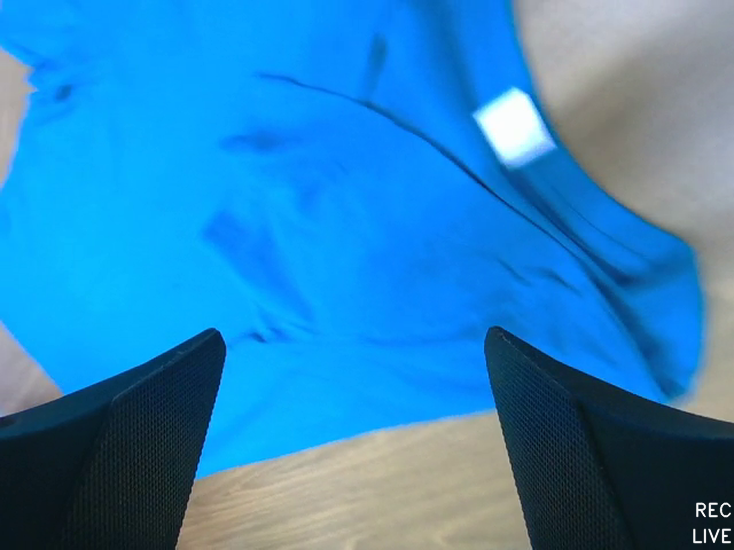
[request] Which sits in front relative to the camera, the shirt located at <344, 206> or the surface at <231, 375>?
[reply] the shirt located at <344, 206>
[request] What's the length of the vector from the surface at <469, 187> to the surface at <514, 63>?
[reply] 54 millimeters
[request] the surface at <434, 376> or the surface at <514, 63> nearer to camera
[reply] the surface at <514, 63>
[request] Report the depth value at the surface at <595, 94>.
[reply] 171 millimeters
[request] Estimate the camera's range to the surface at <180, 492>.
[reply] 116 millimeters
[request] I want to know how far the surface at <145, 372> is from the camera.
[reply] 103 millimeters
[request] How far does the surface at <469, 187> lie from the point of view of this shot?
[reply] 206 millimeters
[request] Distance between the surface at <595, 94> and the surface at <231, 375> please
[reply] 317 millimeters
